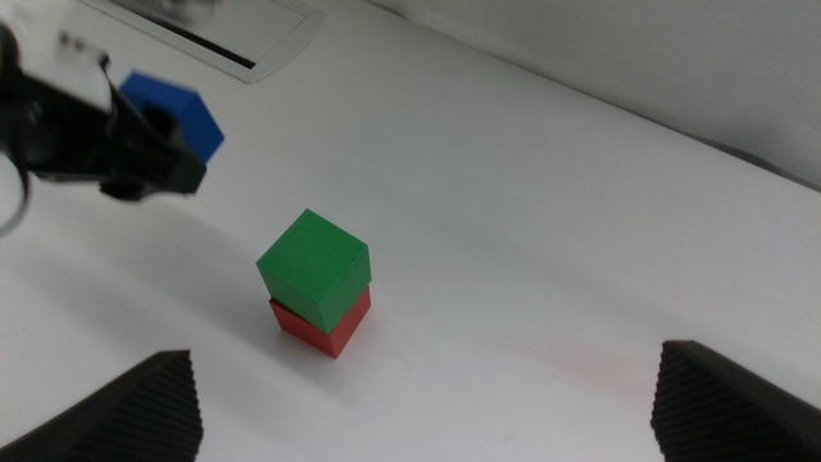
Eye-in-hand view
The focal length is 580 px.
[request] How far left/right, up/down and in/out from the fingertips is the blue cube at x=193, y=118?
[reply] left by 13.8 centimeters; up by 1.3 centimeters; forward by 24.9 centimeters
